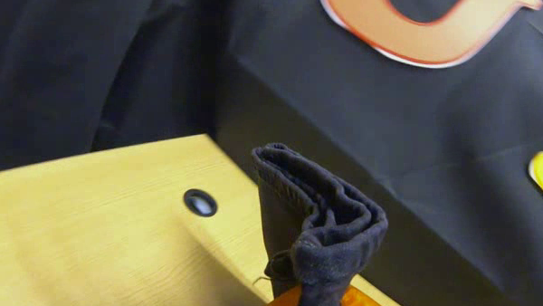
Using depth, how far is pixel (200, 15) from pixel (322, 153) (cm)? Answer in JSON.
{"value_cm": 39.0}

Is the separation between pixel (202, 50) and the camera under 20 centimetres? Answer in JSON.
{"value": false}

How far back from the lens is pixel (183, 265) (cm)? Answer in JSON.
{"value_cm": 35.8}

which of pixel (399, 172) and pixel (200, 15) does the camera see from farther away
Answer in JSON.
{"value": "pixel (200, 15)"}

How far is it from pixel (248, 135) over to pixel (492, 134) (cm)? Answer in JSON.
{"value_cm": 41.1}

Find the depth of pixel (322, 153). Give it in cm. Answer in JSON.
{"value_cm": 45.4}

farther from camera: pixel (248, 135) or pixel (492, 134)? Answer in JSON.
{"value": "pixel (248, 135)"}

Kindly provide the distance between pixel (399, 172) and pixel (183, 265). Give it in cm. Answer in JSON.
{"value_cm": 34.8}

